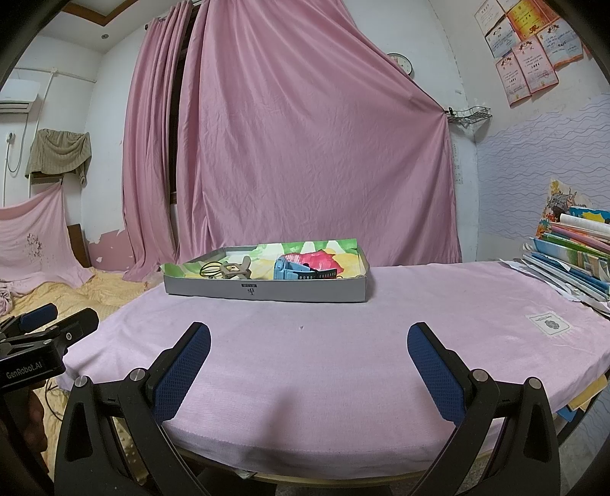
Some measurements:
Q1. does point 194,245 exceed 50 cm in distance from the camera
A1. Yes

Q2. What's the depth of point 455,139 in this frame?
A2. 107.2 cm

Q3. Where along the depth axis is point 430,294, counting from the camera?
A3. 31.2 cm

Q4. Estimate how far from the lens point 120,352 is.
A4. 18.3 cm

Q5. What is the distance between the camera and point 317,134?
A5. 109.8 cm

Q6. How far does the camera sit from point 249,115?
A6. 109.4 cm

